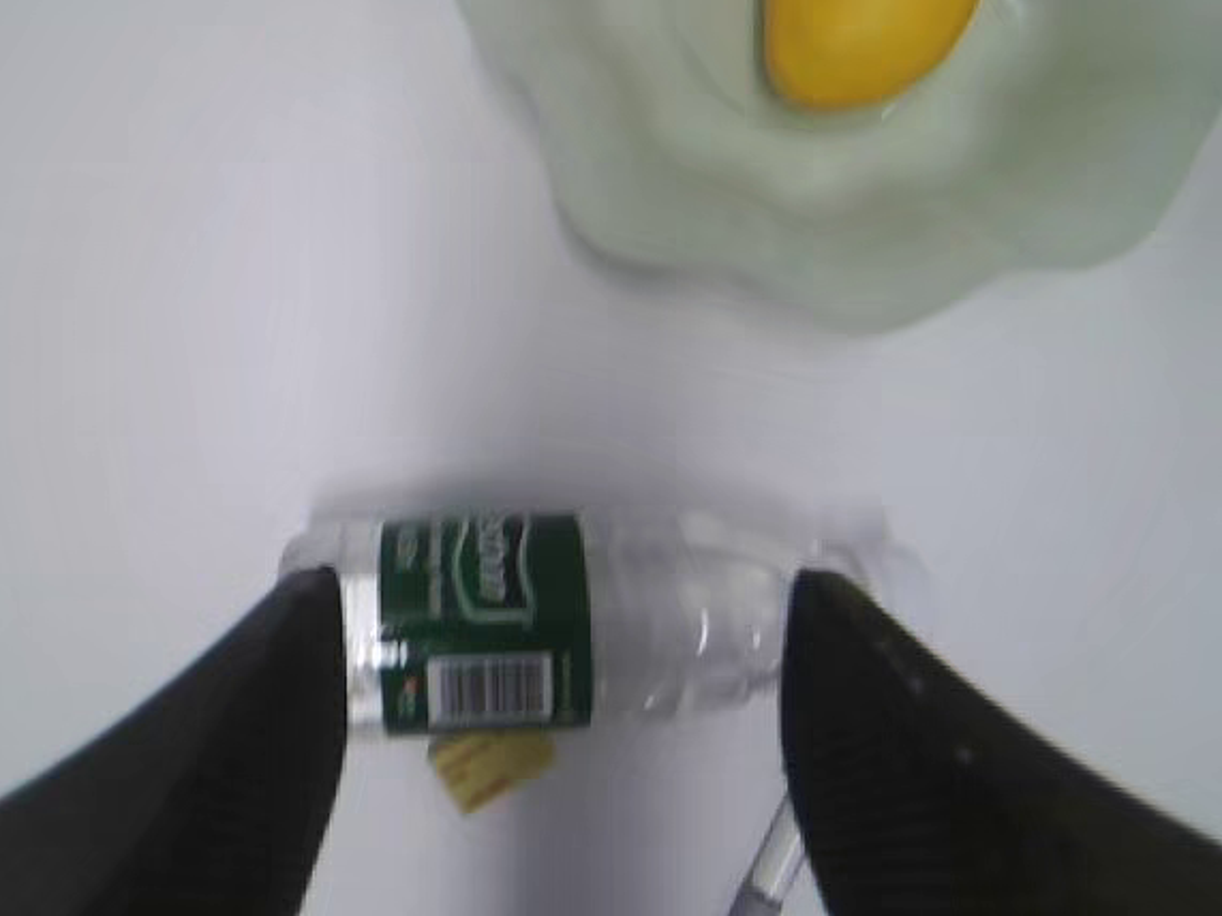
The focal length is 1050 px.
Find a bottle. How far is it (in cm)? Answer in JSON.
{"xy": [593, 615], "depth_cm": 27.2}
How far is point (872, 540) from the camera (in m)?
0.328
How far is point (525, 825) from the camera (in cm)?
32.6
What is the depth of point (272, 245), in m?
0.316
